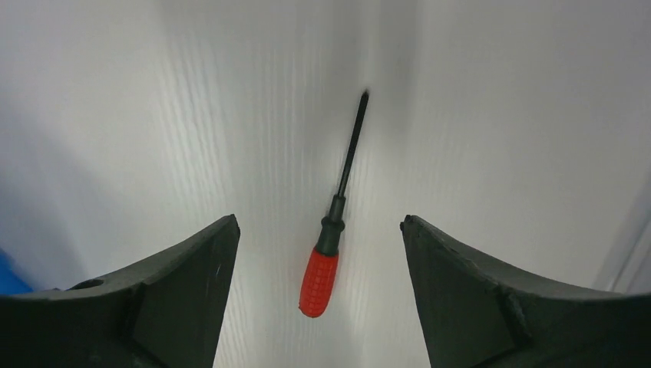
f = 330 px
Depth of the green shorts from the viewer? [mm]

The camera can't see the green shorts from here.

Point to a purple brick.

I can't tell, because I don't see any purple brick.

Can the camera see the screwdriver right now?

yes

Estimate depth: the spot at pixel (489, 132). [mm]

By my estimate, the spot at pixel (489, 132) is 219 millimeters from the camera.

